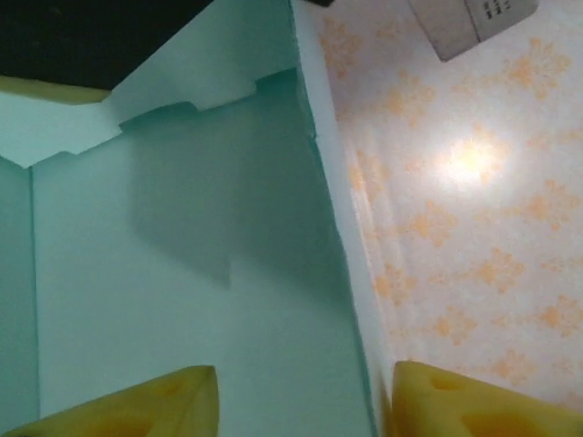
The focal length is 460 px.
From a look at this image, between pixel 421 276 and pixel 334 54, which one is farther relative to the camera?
pixel 421 276

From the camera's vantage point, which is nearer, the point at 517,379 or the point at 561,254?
the point at 561,254

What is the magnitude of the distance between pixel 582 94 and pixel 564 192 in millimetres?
100

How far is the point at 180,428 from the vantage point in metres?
0.070

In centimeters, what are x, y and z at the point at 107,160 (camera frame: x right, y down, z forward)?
(-5.5, -1.8, 13.7)

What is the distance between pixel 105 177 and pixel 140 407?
0.082 meters

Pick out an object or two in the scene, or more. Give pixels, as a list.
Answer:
- paper box (181, 263)

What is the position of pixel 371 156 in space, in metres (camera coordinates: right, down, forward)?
(0.088, -0.068, 0.502)

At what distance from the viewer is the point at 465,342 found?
56.7 centimetres

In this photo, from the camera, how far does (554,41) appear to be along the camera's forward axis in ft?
1.353

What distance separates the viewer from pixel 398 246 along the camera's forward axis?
0.537 m

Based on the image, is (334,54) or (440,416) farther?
(334,54)

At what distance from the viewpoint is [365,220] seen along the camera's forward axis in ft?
1.753

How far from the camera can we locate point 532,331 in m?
0.537

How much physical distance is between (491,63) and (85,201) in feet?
1.372

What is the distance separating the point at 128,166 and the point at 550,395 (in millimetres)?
619

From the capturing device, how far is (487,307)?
1.768 feet

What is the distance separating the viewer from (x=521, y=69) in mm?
429
